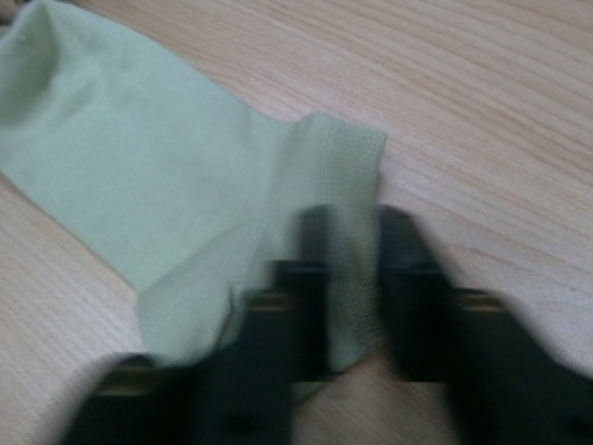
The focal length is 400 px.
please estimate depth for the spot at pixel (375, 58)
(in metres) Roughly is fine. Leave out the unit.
0.16
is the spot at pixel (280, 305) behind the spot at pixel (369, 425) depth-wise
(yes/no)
No.
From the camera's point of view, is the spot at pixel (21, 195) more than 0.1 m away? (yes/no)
Yes.
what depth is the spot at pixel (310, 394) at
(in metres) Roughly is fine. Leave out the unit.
0.11
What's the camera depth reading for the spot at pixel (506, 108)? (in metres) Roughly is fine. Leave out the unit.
0.14
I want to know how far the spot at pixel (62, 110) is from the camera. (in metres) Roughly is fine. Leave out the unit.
0.16
